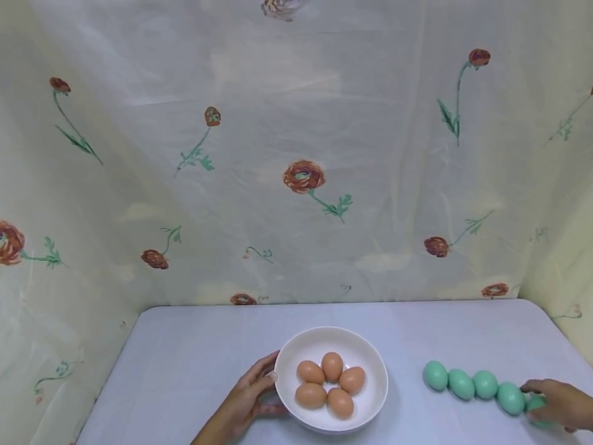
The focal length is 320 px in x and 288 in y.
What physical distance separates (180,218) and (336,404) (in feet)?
1.575

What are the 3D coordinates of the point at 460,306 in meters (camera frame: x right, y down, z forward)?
(0.407, 0.234, 0.790)

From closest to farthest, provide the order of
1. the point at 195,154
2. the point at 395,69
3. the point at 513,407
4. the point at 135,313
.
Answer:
1. the point at 395,69
2. the point at 195,154
3. the point at 513,407
4. the point at 135,313

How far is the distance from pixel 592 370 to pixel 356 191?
630mm

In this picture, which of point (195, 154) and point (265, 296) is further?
point (265, 296)

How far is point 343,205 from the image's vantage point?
606 mm

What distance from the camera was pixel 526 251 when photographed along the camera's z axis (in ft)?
2.267

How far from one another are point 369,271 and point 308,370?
0.269 m

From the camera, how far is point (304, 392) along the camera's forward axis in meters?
0.589

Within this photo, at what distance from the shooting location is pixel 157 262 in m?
0.705

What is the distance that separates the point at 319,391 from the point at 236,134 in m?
0.532

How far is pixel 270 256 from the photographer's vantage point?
2.288 feet

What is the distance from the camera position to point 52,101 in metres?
0.474

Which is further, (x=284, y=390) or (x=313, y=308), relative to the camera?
(x=313, y=308)

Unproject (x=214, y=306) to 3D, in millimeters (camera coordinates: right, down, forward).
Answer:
(-214, 244, 816)

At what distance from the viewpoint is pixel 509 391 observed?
1.932 feet

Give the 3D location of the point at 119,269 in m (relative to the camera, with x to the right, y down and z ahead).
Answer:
(-0.383, 0.114, 0.680)

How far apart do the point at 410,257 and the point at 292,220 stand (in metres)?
0.289

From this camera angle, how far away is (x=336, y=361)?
627mm

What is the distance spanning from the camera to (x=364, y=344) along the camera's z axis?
2.040ft

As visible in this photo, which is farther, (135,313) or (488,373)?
(135,313)

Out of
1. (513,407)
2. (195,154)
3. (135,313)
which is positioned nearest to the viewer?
(195,154)

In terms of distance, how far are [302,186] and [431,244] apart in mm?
320
